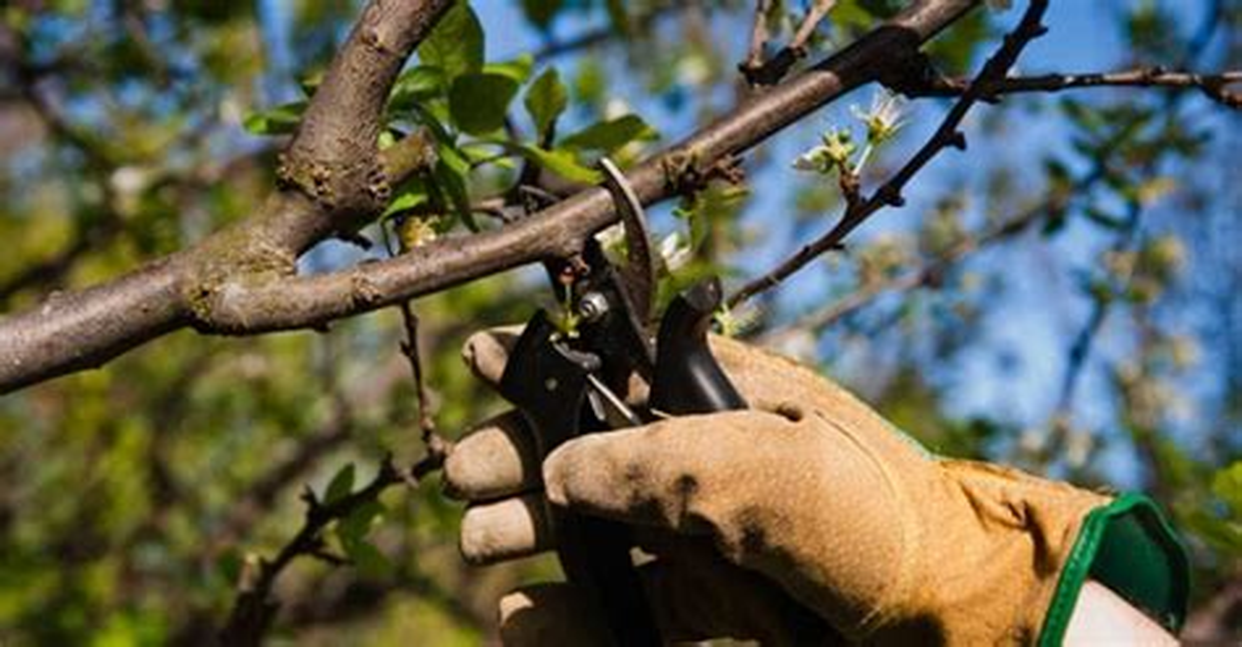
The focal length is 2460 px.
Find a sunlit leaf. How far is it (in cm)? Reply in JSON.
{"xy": [611, 134], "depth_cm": 82.4}
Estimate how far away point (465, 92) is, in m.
0.798
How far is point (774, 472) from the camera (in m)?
0.706
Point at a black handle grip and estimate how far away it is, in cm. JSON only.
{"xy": [690, 357], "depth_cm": 73.6}
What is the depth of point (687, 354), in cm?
73.5
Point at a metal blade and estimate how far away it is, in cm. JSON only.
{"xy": [635, 244], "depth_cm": 74.6}
